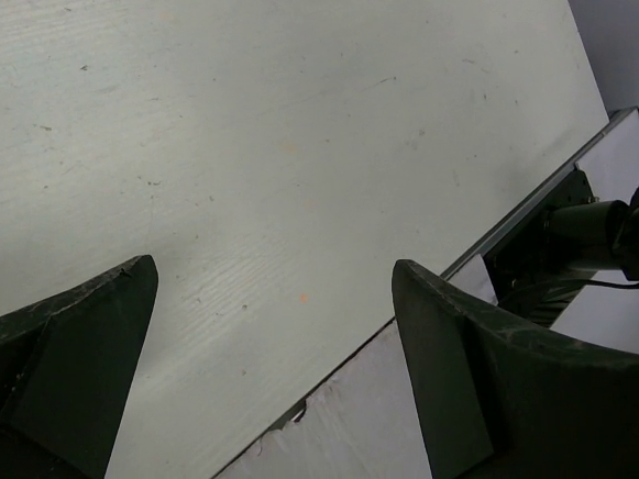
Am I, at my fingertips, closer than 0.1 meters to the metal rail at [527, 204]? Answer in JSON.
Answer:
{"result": false}
